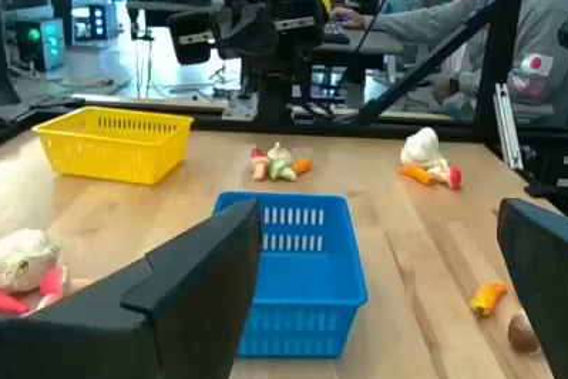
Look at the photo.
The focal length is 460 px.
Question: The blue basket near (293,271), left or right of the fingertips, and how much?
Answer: 2.0 in left, more or less.

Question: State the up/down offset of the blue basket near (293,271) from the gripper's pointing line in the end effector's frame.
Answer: 7.2 in down.

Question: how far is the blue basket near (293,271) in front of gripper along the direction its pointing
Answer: Around 9.7 in forward.

